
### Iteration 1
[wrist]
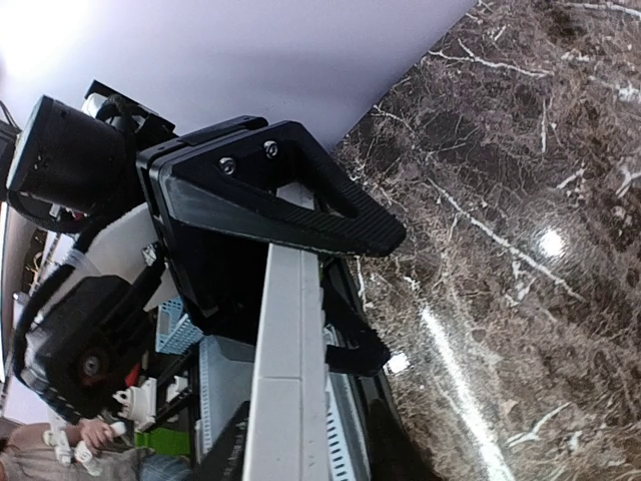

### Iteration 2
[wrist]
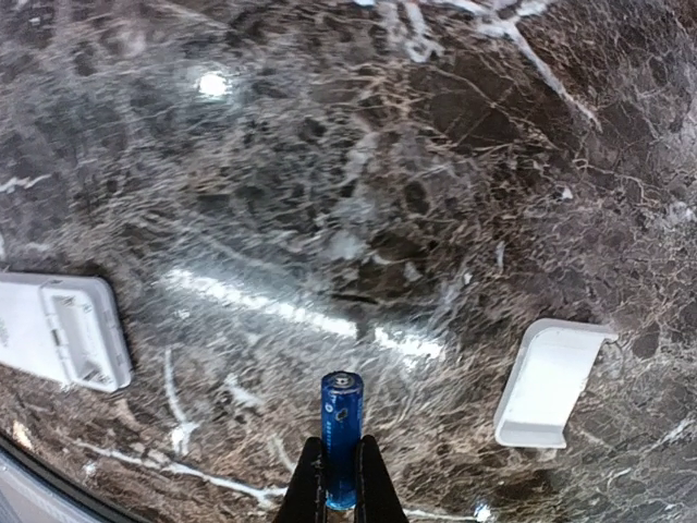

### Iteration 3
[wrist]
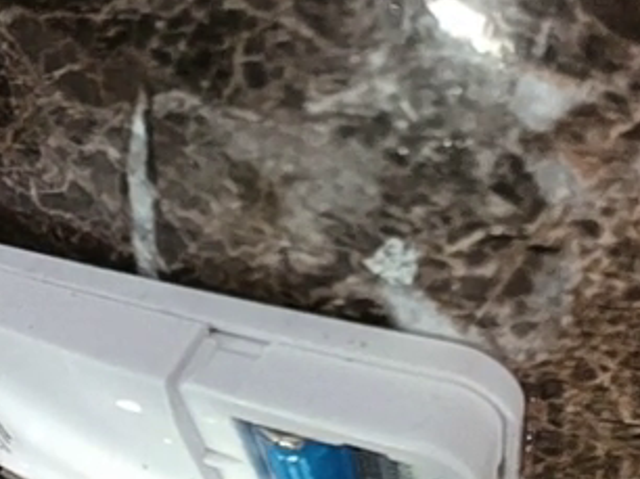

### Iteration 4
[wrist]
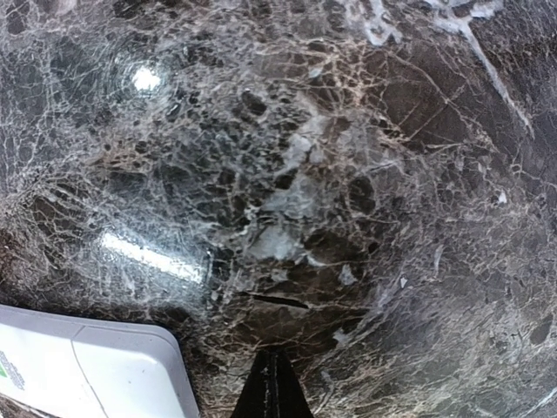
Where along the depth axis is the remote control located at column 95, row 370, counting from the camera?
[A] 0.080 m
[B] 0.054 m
[A]
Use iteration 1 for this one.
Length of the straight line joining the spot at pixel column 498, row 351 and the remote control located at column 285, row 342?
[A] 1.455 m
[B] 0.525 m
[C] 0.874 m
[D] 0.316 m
[D]
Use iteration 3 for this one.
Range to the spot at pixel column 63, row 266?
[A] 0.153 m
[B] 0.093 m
[B]
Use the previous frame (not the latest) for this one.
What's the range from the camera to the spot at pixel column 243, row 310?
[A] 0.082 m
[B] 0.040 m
[A]
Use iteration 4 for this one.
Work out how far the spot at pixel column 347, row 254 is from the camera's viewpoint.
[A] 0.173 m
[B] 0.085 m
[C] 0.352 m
[B]
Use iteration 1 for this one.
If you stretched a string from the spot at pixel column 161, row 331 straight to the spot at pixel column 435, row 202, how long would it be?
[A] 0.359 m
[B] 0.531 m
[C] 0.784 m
[C]
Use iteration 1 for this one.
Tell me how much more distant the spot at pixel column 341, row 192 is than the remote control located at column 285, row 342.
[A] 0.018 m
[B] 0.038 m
[B]
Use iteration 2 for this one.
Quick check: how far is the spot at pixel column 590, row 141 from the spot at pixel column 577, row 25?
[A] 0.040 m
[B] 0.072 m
[A]
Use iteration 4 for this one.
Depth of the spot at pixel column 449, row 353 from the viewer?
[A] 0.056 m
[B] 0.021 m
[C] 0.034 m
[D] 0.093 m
[D]
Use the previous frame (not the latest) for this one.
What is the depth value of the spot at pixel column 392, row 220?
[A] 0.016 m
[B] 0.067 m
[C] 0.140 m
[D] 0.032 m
[B]
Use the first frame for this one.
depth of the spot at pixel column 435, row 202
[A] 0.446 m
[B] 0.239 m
[A]
